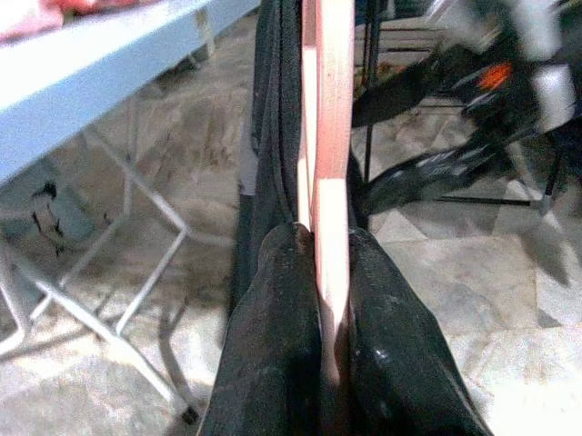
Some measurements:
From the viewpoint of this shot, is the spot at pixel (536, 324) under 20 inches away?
no
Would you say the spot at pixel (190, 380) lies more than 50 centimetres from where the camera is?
yes
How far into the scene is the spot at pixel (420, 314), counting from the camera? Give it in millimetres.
It's 63 millimetres away.
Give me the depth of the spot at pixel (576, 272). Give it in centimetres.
It's about 99.4 centimetres away.
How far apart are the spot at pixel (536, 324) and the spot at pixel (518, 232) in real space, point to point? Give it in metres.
Estimated: 0.324 metres.
